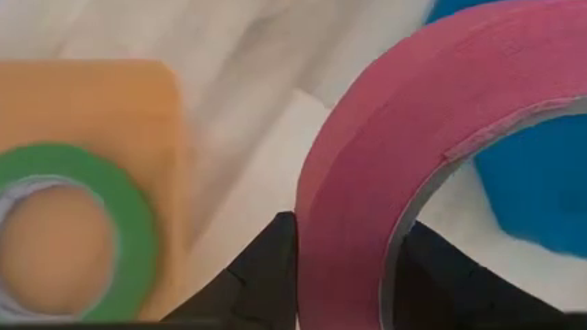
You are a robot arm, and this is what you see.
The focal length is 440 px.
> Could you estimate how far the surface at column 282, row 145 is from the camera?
Approximately 11.3 in.
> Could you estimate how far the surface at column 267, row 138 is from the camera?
Approximately 11.3 in.
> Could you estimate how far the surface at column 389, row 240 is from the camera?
Approximately 3.4 in.
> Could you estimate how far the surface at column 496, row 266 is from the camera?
Approximately 11.3 in.
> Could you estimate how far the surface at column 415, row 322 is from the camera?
Approximately 3.0 in.
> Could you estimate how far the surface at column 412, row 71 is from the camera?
Approximately 3.0 in.
